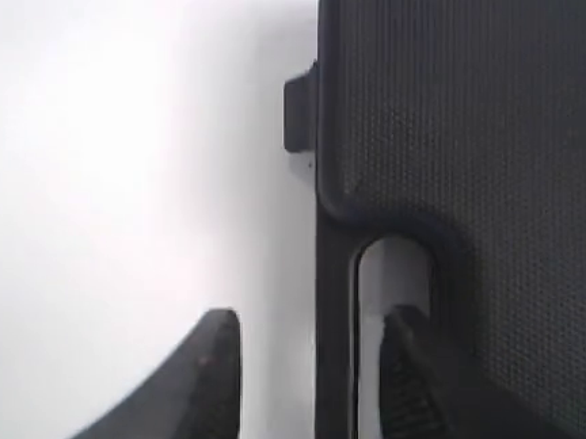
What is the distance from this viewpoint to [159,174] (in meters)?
0.26

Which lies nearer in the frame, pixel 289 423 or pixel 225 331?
pixel 225 331

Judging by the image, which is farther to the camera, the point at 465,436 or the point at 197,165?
the point at 197,165

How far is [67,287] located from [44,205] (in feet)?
0.11

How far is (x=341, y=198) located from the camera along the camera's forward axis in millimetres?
199

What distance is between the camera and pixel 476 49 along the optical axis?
7.69 inches

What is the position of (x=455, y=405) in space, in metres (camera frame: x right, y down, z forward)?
(0.020, 0.023, 0.082)

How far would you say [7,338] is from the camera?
268mm

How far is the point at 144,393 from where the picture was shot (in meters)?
0.09

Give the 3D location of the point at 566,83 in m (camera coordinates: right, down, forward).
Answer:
(0.079, -0.039, 0.192)

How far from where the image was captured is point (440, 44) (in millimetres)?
196

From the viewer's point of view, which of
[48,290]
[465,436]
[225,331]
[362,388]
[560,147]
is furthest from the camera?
[48,290]

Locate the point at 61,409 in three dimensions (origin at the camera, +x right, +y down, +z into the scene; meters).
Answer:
(-0.090, 0.074, 0.264)

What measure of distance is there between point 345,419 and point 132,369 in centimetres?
9.4

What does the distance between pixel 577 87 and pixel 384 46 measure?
57 millimetres

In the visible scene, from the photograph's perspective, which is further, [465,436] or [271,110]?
[271,110]

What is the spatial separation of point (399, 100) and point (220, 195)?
91 millimetres

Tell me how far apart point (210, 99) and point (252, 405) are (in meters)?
0.12

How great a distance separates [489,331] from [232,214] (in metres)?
0.11

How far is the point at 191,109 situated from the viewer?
0.26m

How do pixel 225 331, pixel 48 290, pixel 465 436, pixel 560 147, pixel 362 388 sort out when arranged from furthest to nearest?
pixel 48 290 > pixel 362 388 > pixel 560 147 > pixel 225 331 > pixel 465 436

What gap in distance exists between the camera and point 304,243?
0.26m

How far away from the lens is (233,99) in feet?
0.86
